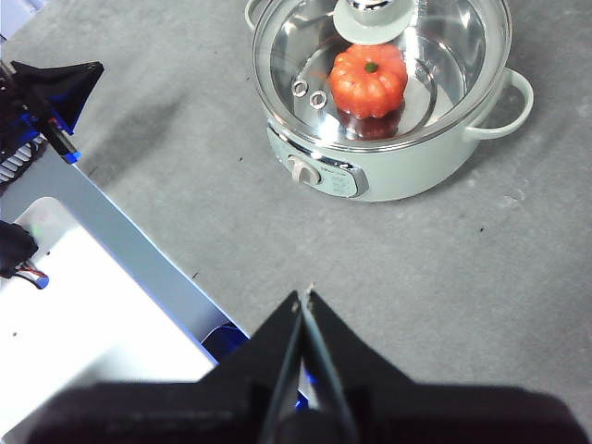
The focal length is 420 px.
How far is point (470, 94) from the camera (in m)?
0.364
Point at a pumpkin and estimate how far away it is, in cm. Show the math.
Location: (368, 79)
Endpoints: (327, 80), (406, 82)
Size in the image = √((406 - 327)² + (82 - 80)²) = 79 px
True size ≈ 8.1 cm
Depth = focal length × true size / size in the image = 420 × 8.1 / 79 = 43.1 cm
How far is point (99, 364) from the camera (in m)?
0.471
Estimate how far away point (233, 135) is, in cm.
55.3
